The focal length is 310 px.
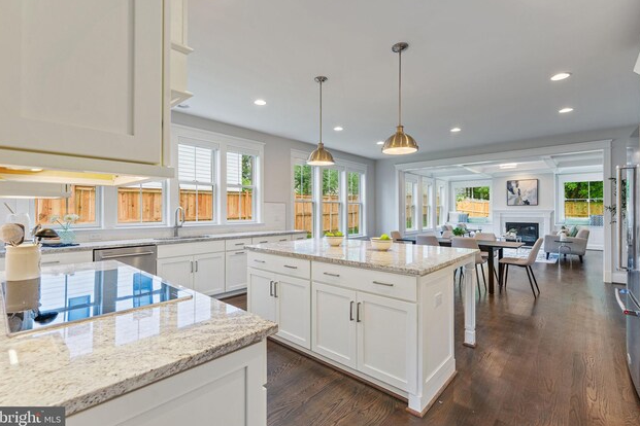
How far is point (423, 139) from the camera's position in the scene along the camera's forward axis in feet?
19.0

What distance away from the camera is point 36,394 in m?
0.64

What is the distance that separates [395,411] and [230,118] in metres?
4.17

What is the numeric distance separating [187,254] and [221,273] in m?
0.56

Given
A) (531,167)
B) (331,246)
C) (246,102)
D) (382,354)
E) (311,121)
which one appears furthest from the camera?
(531,167)

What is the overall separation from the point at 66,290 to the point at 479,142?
654 centimetres

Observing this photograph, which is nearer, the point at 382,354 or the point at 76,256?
the point at 382,354

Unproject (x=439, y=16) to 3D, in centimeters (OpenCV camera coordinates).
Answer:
(85, -140, 219)

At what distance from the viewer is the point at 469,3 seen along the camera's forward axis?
6.73 feet

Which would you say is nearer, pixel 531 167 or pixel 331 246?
pixel 331 246

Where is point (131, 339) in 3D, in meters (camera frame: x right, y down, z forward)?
(-0.54, 0.36, 0.90)

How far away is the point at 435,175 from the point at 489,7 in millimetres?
8500

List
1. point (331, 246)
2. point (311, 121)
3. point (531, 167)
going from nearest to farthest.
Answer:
1. point (331, 246)
2. point (311, 121)
3. point (531, 167)

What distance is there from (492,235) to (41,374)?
6353 millimetres

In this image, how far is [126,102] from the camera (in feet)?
2.47

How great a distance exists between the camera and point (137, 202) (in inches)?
163

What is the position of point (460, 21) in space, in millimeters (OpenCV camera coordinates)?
(1021, -1400, 2236)

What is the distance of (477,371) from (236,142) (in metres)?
4.39

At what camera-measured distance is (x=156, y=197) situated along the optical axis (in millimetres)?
4330

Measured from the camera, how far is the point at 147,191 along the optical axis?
13.9 feet

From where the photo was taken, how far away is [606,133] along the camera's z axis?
509cm

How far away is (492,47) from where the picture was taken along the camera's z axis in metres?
2.59

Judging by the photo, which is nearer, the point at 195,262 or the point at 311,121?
the point at 195,262
